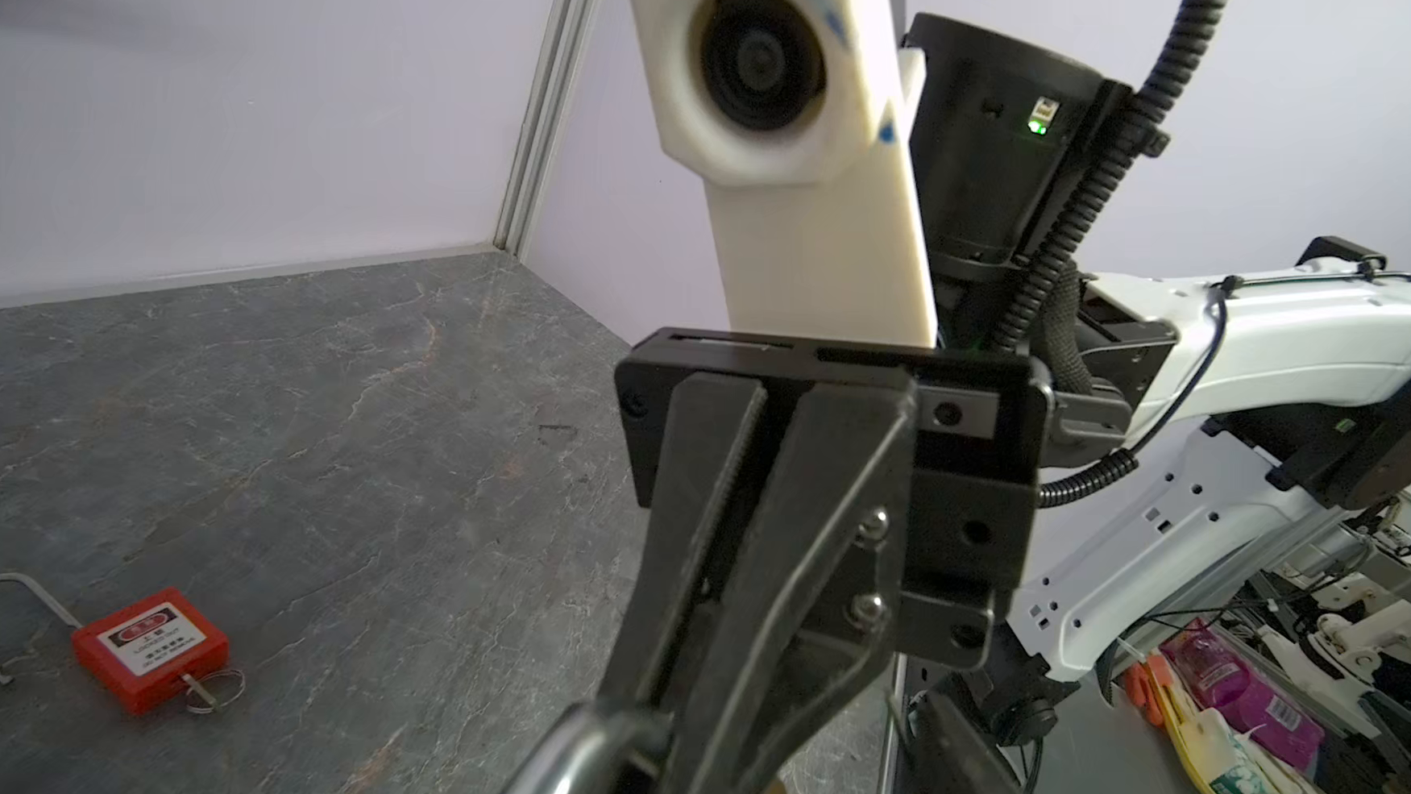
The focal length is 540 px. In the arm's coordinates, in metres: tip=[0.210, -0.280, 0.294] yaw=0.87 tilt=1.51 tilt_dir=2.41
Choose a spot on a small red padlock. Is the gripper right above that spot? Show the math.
Small red padlock: at (150, 650)
Spot straight below the gripper: (743, 738)
Error right in the picture ≈ -0.204 m
Error up in the picture ≈ 0.126 m
Picture right, in the arm's axes = (cos(yaw), sin(yaw)) = (cos(0.87), sin(0.87)) = (0.645, 0.764)
Picture up, in the arm's axes = (-sin(yaw), cos(yaw)) = (-0.764, 0.645)
Move = error right · picture right + error up · picture up = -0.204 · (0.645, 0.764) + 0.126 · (-0.764, 0.645) = (-0.228, -0.075) m
Target = tip + move = (0.210, -0.280) + (-0.228, -0.075) = (-0.018, -0.355) m
Length of the move = √((-0.228)² + (-0.075)²) = 0.240 m
Lined up (within 0.02 m)? 0.240 ≥ 0.02, so no
